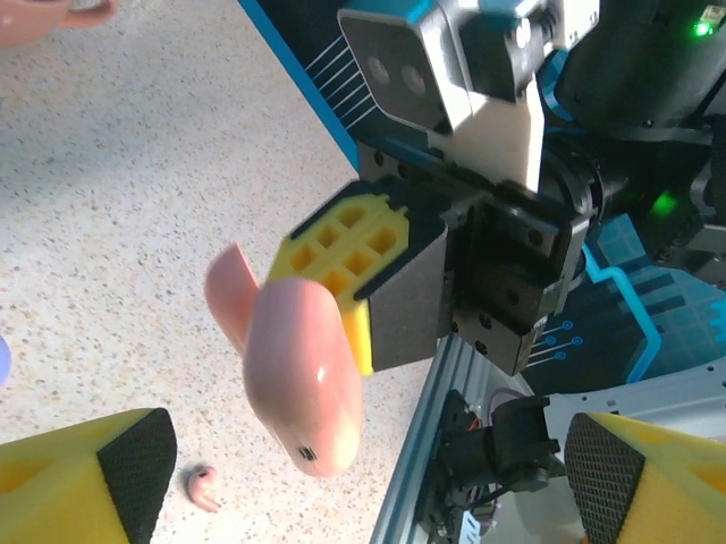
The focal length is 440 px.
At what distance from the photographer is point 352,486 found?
417mm

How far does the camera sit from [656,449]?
0.07 meters

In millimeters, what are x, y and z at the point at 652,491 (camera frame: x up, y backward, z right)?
(-33, -66, 44)

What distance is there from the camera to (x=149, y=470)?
0.281 ft

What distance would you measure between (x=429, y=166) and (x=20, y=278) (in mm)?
272

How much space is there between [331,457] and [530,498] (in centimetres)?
67.2

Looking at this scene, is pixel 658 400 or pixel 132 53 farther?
pixel 132 53

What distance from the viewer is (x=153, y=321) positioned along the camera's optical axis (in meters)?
0.34

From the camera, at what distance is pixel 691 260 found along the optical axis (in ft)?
0.67

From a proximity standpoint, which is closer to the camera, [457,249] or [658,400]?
[457,249]

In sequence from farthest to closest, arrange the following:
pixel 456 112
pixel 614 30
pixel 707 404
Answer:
pixel 707 404 → pixel 614 30 → pixel 456 112

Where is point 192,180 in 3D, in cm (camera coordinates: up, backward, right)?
(8.7, -42.1, -16.3)

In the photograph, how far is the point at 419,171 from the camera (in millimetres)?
170

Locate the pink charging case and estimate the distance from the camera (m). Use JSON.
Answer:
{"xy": [304, 380], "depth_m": 0.094}

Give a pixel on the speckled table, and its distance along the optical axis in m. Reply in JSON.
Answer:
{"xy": [112, 192], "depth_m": 0.353}

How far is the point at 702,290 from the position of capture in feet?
2.15

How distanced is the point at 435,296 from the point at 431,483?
41.2 cm

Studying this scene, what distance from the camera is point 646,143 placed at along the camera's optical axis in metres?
0.20

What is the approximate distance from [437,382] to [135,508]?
55.8 cm
